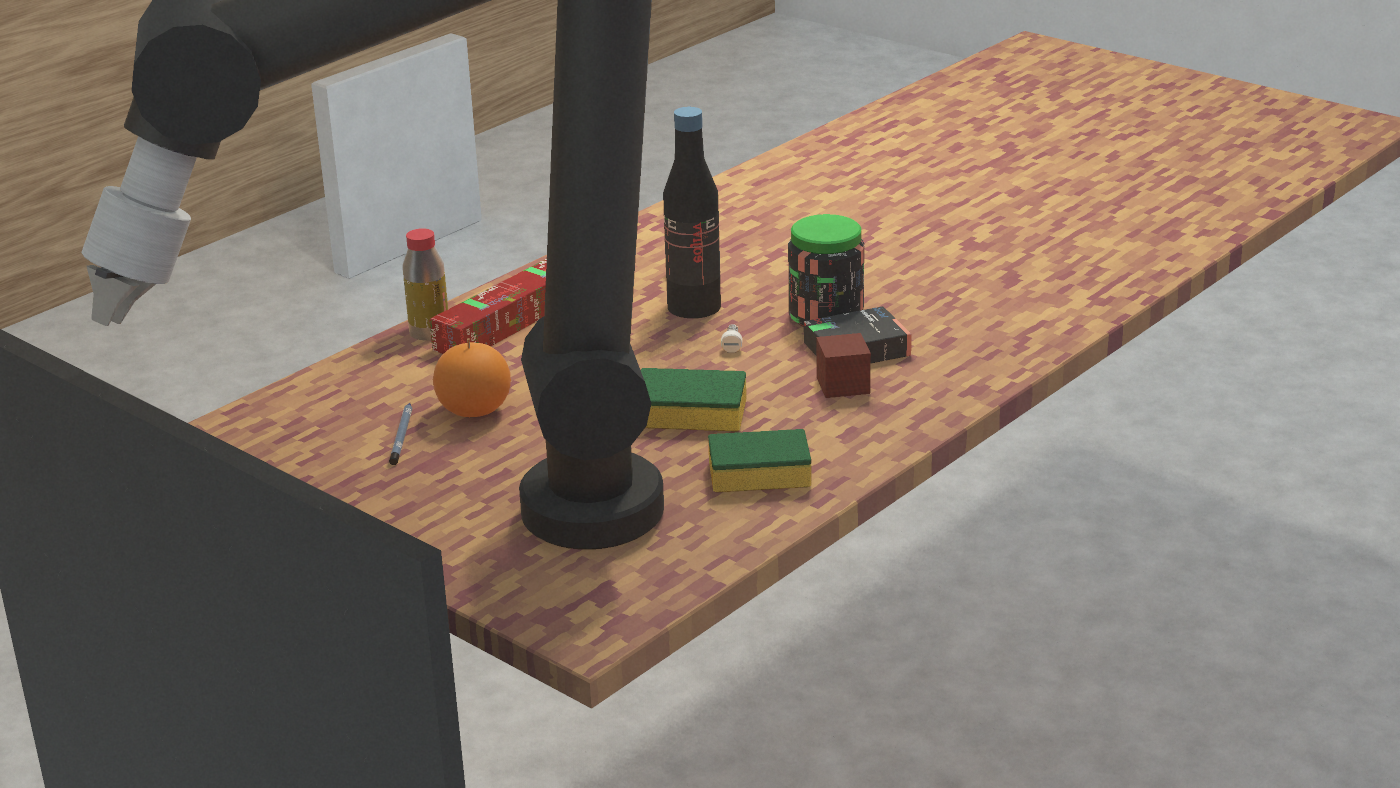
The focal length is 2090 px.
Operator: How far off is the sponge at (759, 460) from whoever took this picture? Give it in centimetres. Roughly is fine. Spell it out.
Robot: one hundred ninety-seven centimetres
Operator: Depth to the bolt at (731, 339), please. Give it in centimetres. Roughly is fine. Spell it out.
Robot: two hundred twenty-two centimetres
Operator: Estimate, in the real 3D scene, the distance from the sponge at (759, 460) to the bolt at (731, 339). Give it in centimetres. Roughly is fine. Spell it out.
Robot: twenty-eight centimetres
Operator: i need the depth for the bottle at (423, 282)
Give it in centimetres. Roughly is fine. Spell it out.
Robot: two hundred twenty-four centimetres
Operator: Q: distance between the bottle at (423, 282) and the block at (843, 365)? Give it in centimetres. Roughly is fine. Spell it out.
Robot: forty-seven centimetres
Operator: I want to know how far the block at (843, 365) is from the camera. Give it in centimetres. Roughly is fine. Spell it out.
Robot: two hundred twelve centimetres
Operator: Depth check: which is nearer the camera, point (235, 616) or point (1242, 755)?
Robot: point (235, 616)
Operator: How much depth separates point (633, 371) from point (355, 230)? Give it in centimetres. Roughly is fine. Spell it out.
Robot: two hundred sixty centimetres
